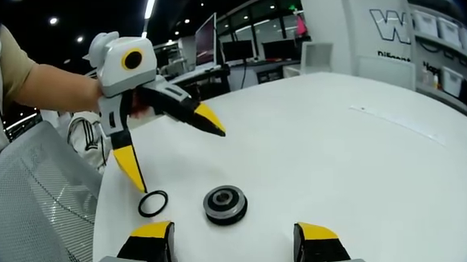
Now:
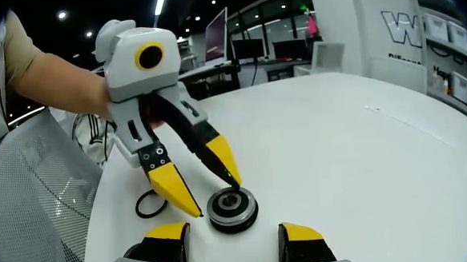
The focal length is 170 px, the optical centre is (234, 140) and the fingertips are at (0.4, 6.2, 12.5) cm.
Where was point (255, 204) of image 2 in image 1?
[244, 200]
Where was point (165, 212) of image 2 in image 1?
[165, 210]
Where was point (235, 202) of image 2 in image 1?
[227, 198]
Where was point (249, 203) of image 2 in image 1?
[239, 198]
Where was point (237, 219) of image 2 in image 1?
[229, 213]
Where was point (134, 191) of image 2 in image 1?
[136, 193]
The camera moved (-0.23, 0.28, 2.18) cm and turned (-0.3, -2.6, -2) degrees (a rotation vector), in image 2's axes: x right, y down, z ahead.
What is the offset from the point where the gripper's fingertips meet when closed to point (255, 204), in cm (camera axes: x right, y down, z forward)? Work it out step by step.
Match in image 1: (244, 200)
Lens distortion: small
With the camera's turn undone = (244, 200) rotated by (0.3, 2.6, 2) degrees = (250, 200)
Parallax in x = 250 - 255 = -5 px, too small to triangulate
Estimated depth ~ 13.4 cm
Right of the camera ~ 1.7 cm
Down from the camera ~ 5.4 cm
From the fingertips = (right, down, depth) - fingertips = (1.7, 5.4, 13.4) - (0.4, 6.2, 12.5) = (1.3, -0.8, 0.9) cm
Between the fingers? maybe
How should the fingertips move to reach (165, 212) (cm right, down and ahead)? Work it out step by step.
Match in image 1: (165, 210)
Lens distortion: too large to triangulate
Estimated depth ~ 15.8 cm
Right of the camera ~ -7.3 cm
Down from the camera ~ 7.7 cm
From the fingertips = (right, down, depth) - fingertips = (-7.3, 7.7, 15.8) - (0.4, 6.2, 12.5) = (-7.7, 1.5, 3.3) cm
Between the fingers? no
